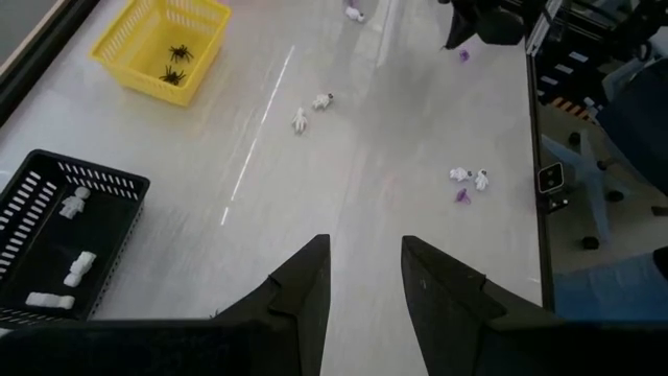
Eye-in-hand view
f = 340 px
Prompt: Looking at this frame, should the TCP go left to align with the black basket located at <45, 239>? Yes or no?
Response: yes

Prompt: How far ahead of your fingertips is the small purple trinket located at <462, 197>, counting only the way the gripper faces, in cm? Digits only.
Response: 37.6

Prompt: How far should the hand move laterally to line up with the small purple trinket located at <462, 197>, in cm? Digits only. Positive means right.
Response: +17.7

Prompt: How far past the fingertips, in the pointing direction, is the black basket, in cm? Digits only.
Response: 20.6

